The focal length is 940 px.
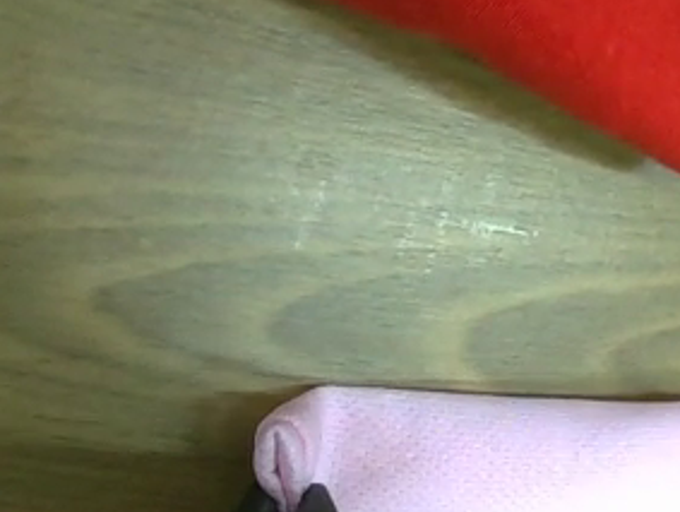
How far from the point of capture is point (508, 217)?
0.534 feet

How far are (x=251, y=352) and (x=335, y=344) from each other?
1.4 centimetres

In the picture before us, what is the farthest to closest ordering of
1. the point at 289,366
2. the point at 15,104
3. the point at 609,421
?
1. the point at 609,421
2. the point at 289,366
3. the point at 15,104

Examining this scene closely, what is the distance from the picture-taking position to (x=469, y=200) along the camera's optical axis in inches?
6.27

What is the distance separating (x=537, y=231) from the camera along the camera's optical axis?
166 millimetres

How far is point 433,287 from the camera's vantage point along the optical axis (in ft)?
0.519

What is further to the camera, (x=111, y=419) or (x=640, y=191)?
(x=640, y=191)

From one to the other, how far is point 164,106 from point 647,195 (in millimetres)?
90

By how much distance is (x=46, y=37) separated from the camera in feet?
0.423

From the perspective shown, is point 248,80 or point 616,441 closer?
point 248,80

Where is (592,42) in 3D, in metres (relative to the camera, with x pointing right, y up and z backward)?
(0.035, 0.029, -0.136)

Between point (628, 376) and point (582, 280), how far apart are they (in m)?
0.023

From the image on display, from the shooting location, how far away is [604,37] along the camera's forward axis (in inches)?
5.39

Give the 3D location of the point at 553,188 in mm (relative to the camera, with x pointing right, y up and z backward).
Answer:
(37, 11, -166)

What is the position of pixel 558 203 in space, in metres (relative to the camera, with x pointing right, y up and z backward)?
(0.038, 0.009, -0.167)

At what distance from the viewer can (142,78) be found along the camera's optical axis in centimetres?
13.5

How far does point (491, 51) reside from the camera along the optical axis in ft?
0.448

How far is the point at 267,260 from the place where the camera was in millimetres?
145

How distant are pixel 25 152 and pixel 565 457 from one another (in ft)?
0.334

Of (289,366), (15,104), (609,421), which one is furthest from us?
(609,421)

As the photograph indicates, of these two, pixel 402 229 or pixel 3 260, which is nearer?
pixel 3 260
